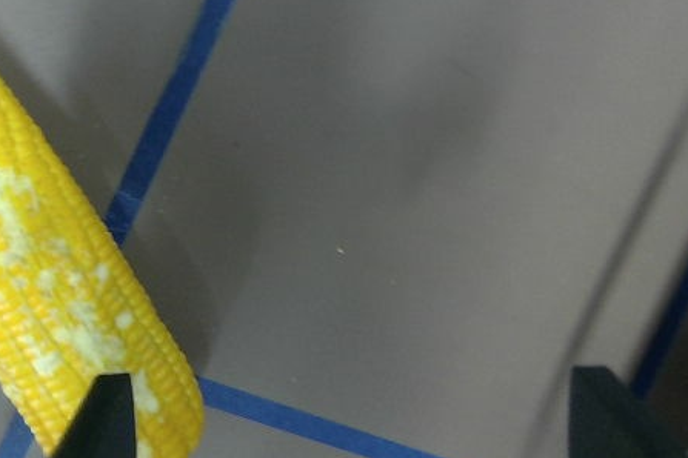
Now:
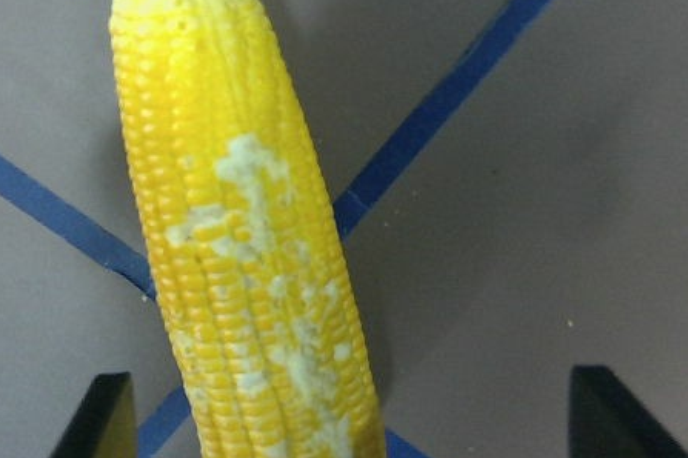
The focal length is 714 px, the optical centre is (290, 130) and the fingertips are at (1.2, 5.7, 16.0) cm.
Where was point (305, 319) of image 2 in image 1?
[78, 301]
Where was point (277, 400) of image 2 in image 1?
[74, 373]
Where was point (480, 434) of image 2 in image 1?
[297, 364]
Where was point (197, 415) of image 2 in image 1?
[19, 409]
